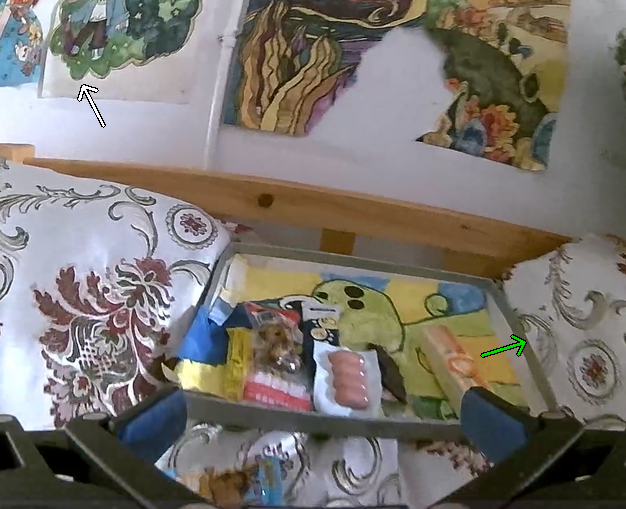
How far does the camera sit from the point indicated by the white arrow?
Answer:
22.3 inches
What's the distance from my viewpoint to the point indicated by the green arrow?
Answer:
17.5 inches
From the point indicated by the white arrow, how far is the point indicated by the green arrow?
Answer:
28.1 inches
